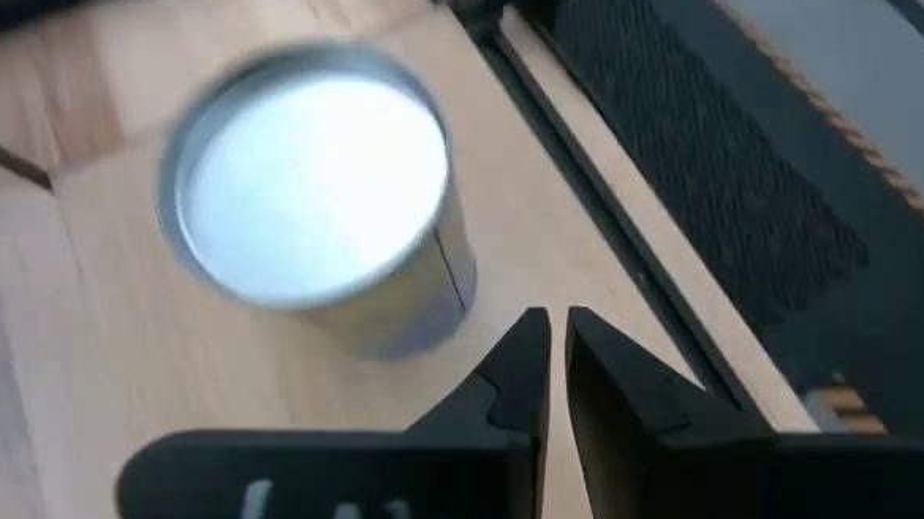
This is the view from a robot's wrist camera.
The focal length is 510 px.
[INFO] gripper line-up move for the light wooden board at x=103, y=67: 9.7 inches to the left, 2.0 inches up
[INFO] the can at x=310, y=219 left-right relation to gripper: Left
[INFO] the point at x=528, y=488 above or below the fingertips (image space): Below
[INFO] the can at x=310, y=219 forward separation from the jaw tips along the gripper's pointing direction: 0.8 inches
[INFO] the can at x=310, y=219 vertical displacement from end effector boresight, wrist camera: 0.8 inches up
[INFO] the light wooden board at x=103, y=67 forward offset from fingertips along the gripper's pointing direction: 8.4 inches
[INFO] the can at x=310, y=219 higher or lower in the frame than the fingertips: Higher
